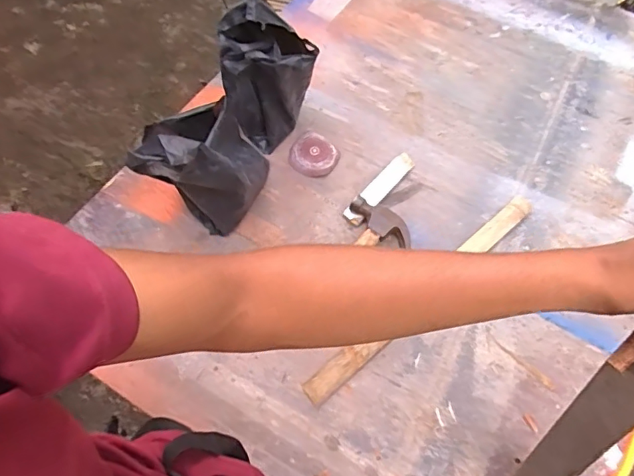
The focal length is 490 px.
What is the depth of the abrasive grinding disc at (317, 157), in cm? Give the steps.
Edge pixels: (295, 141), (331, 172)
True span: about 8.5 cm
Span in pixels = sqrt((331 - 295)^2 + (172 - 141)^2) = 48 px
Depth = focal length * true span / span in pixels = 490 * 8.5 / 48 = 86.8 cm
